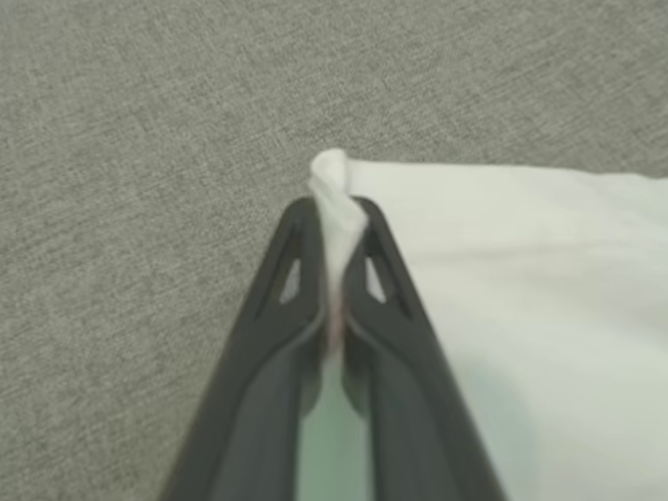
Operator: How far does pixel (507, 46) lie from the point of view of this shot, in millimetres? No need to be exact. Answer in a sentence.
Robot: From the viewpoint of this photo, pixel (507, 46) is 168 mm away.
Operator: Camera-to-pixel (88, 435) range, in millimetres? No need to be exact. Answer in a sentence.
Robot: In camera coordinates, pixel (88, 435) has a depth of 133 mm.
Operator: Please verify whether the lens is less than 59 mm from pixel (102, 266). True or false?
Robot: false
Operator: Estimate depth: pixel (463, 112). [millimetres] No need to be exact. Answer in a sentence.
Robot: Pixel (463, 112) is at a depth of 160 mm.
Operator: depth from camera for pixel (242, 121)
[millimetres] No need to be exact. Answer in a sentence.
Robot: From the look of it, pixel (242, 121) is 160 mm from the camera.
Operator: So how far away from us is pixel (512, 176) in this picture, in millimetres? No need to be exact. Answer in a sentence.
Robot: Pixel (512, 176) lies at roughly 144 mm from the camera.
